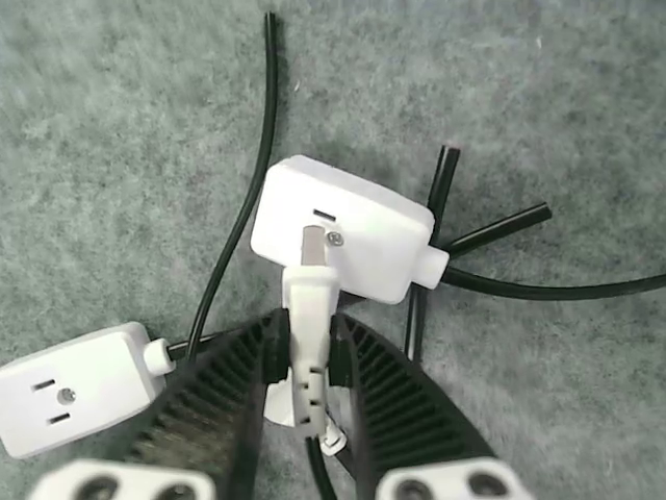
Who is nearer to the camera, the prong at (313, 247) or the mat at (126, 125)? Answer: prong
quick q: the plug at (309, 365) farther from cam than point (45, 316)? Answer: no
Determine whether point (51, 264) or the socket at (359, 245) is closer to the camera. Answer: socket at (359, 245)
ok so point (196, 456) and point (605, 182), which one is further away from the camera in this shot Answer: point (605, 182)
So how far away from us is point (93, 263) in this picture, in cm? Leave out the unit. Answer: 16.4
